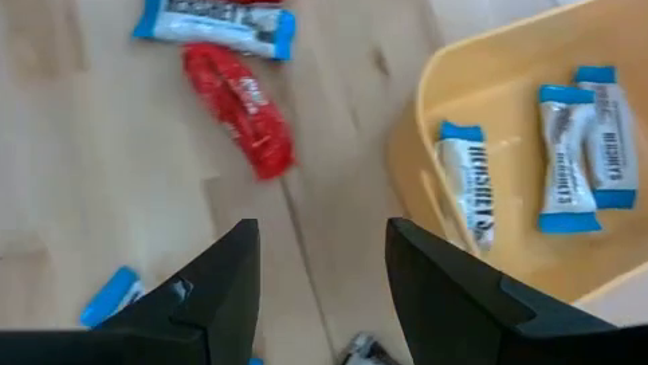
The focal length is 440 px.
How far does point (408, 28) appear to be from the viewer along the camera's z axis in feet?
0.944

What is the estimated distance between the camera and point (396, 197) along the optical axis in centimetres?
26.8

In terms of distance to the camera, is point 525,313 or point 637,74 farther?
point 637,74

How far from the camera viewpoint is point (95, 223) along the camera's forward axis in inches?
9.05

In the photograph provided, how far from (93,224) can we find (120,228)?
1.4cm

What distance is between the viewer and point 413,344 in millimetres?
101

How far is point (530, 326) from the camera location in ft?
0.209

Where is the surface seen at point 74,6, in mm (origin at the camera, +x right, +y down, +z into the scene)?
(-147, -104, 244)

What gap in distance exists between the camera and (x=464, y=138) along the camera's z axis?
270 millimetres

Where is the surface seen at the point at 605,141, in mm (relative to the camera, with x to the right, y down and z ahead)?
(176, -26, 285)

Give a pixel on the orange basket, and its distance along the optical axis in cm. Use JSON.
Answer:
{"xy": [537, 265], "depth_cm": 27.3}

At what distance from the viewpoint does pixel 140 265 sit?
0.760ft

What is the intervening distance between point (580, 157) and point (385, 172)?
12.0cm

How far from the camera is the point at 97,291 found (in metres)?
0.225

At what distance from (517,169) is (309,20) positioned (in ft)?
0.529

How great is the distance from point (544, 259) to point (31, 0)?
13.44 inches

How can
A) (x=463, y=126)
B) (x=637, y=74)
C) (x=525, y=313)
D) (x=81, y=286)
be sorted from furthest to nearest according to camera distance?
1. (x=637, y=74)
2. (x=463, y=126)
3. (x=81, y=286)
4. (x=525, y=313)
